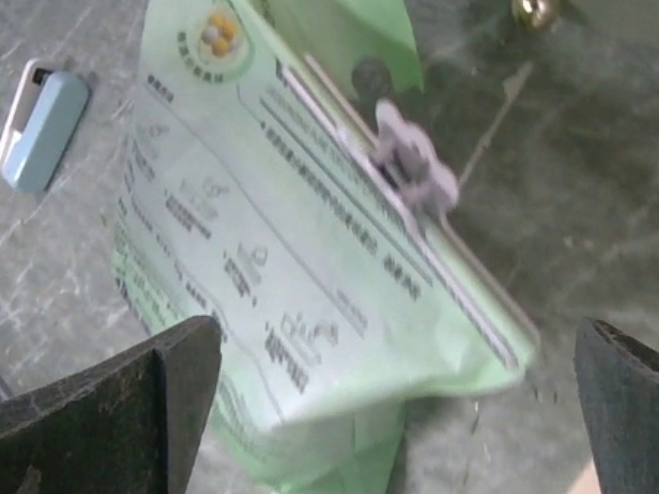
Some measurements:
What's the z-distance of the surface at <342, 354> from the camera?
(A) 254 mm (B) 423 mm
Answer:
A
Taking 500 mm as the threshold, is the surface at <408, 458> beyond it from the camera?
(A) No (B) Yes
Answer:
A
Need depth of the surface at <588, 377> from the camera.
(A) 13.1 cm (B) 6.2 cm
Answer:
A
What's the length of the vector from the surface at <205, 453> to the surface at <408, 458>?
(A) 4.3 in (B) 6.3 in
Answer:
B
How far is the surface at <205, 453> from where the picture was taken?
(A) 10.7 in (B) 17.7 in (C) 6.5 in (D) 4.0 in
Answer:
B
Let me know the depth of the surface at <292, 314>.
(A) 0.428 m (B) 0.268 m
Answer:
B
